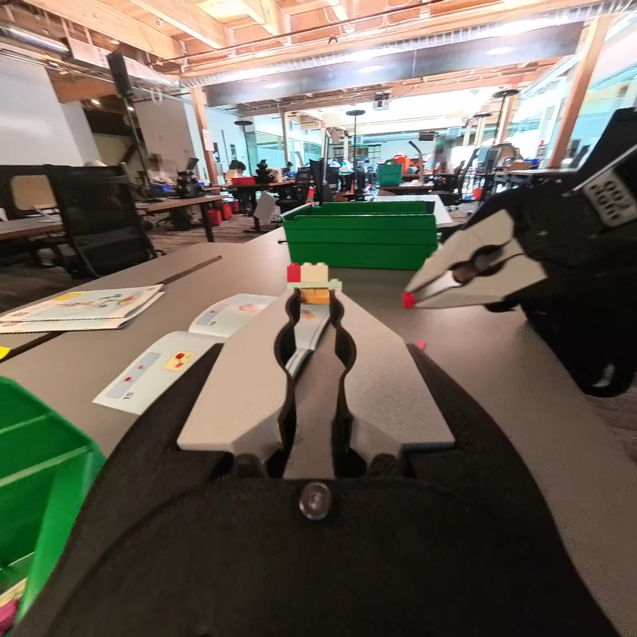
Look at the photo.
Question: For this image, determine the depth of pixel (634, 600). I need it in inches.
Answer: 4.7

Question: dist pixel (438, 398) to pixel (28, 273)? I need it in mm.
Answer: 4662

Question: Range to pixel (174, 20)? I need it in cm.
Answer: 406.0

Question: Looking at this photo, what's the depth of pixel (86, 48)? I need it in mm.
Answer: 4280

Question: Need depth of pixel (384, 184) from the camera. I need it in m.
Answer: 3.691

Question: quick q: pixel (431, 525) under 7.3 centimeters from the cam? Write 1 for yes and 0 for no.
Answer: 1

